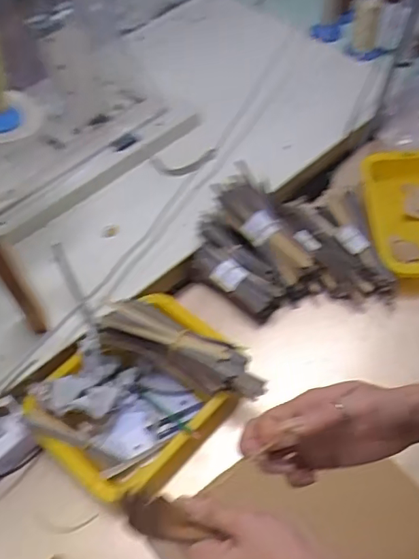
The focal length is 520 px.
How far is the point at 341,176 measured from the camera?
2.973ft

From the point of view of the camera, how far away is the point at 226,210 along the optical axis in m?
0.819

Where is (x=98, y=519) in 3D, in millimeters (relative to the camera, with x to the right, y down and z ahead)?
(-135, 290, 605)

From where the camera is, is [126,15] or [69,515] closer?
[69,515]

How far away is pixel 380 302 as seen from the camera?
75.6 centimetres

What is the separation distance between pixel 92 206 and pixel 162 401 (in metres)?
0.378

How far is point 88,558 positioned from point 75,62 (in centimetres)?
76.0

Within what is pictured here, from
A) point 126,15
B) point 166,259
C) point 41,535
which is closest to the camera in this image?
point 41,535

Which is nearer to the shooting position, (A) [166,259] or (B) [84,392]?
(B) [84,392]

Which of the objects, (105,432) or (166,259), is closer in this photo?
(105,432)

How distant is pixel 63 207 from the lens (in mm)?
881

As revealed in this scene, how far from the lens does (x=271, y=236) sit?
2.584 ft

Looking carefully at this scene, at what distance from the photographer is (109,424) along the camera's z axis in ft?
2.202

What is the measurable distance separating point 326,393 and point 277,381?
332mm

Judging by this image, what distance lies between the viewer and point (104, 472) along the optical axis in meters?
0.623

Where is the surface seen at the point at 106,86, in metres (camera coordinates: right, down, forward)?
(-0.189, -0.351, 1.035)

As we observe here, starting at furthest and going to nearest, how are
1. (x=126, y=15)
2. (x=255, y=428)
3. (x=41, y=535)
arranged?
(x=126, y=15)
(x=41, y=535)
(x=255, y=428)

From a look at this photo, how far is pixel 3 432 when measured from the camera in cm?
64.9

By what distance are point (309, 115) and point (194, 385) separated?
58.1cm

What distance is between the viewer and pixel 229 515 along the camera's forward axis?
1.156ft

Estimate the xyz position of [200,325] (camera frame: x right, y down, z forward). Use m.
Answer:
(-0.012, 0.065, 0.727)

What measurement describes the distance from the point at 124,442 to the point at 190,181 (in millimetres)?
458

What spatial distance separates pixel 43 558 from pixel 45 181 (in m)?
0.573
